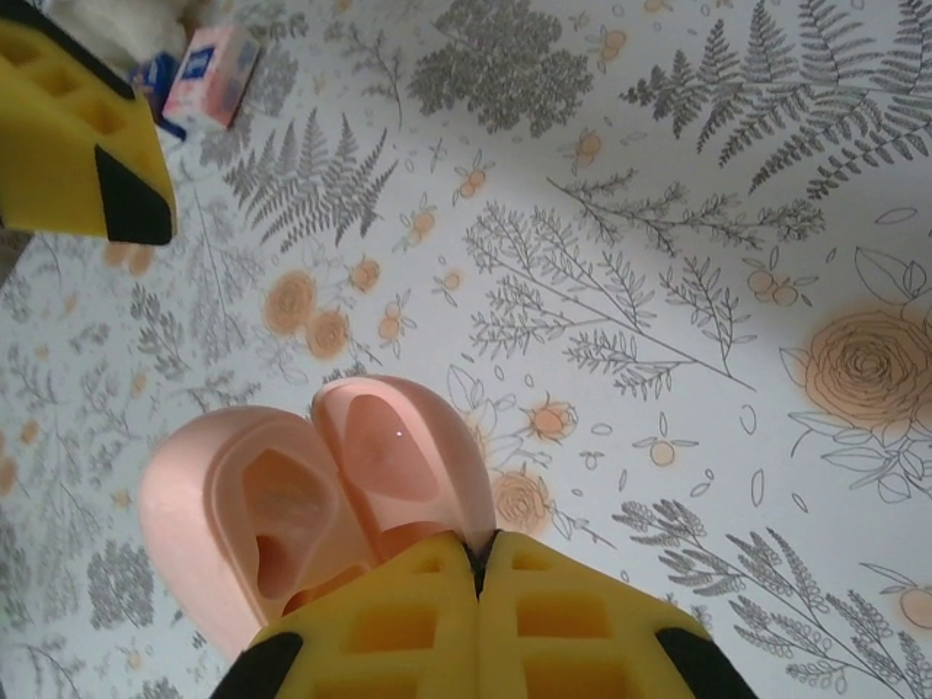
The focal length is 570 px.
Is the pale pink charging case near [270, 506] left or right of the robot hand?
left
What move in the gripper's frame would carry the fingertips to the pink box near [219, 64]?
left: 180 millimeters, up: 86 millimeters, forward: 388 millimeters
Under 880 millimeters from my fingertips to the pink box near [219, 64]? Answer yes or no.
yes
